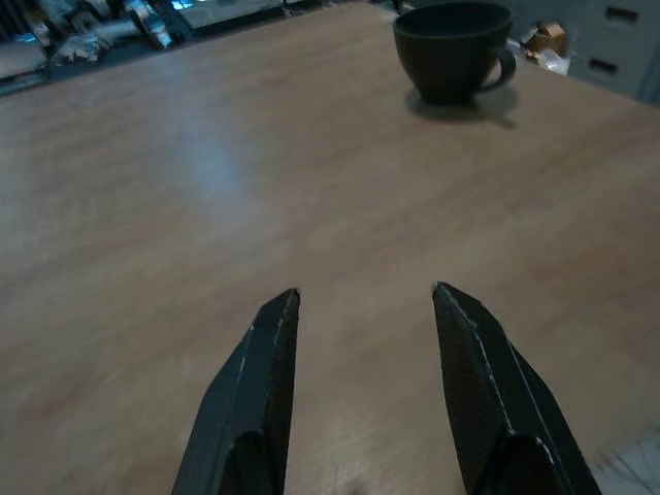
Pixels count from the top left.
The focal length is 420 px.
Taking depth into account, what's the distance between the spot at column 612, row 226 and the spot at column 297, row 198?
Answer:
about 187 mm
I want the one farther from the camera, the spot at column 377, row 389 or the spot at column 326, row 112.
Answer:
the spot at column 326, row 112
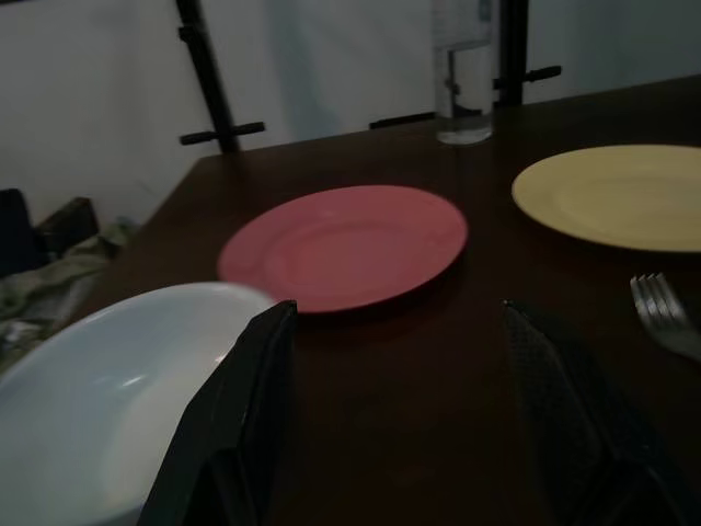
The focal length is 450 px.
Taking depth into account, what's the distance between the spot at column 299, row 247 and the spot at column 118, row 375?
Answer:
about 178 mm
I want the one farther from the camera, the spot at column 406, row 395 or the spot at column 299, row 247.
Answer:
the spot at column 299, row 247
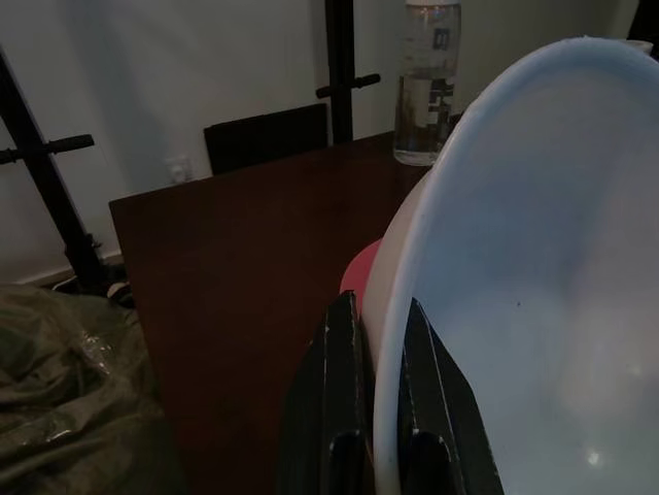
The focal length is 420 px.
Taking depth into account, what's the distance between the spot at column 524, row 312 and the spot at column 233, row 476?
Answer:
about 192 mm
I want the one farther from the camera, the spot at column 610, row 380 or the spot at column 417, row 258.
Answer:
the spot at column 610, row 380
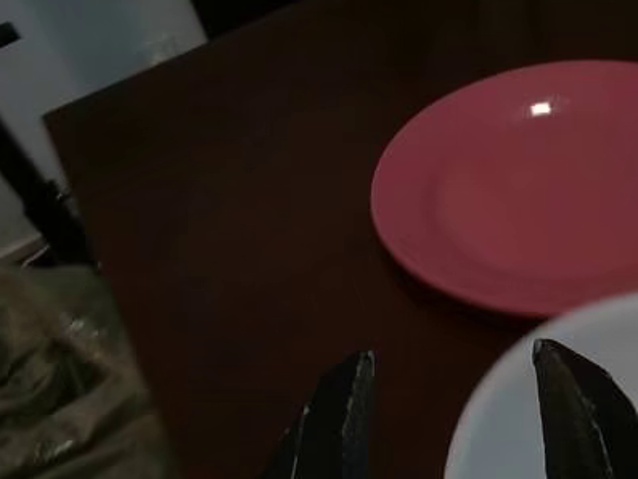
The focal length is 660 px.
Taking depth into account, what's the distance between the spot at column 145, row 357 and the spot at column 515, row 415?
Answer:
about 199 mm
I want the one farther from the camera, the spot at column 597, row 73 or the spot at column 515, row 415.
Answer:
the spot at column 597, row 73
